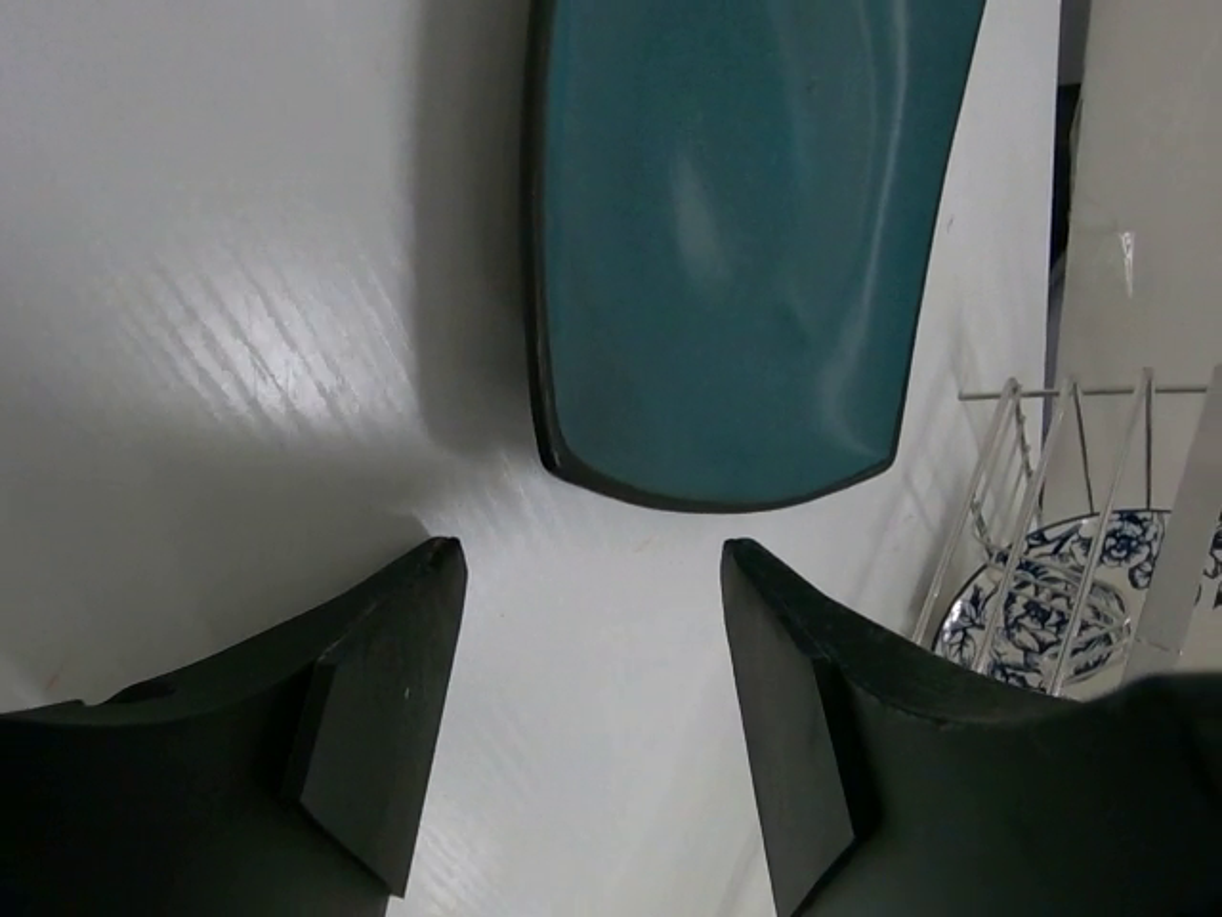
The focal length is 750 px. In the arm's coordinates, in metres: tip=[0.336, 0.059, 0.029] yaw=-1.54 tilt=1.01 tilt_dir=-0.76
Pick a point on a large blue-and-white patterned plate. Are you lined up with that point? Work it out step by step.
Large blue-and-white patterned plate: at (1028, 639)
Where the gripper would land, going straight down: (510, 526)
Error right in the picture ≈ 0.290 m
Error up in the picture ≈ -0.127 m
Picture right, in the arm's axes = (cos(yaw), sin(yaw)) = (cos(-1.54), sin(-1.54)) = (0.031, -1.000)
Picture up, in the arm's axes = (-sin(yaw), cos(yaw)) = (1.000, 0.031)
Move = error right * picture right + error up * picture up = 0.290 * (0.031, -1.000) + (-0.127) * (1.000, 0.031) = (-0.118, -0.294) m
Target = tip + move = (0.336, 0.059) + (-0.118, -0.294) = (0.218, -0.235) m
Length of the move = sqrt((-0.118)^2 + (-0.294)^2) = 0.317 m
Lined up (within 0.02 m)? 0.317 >= 0.02, so no
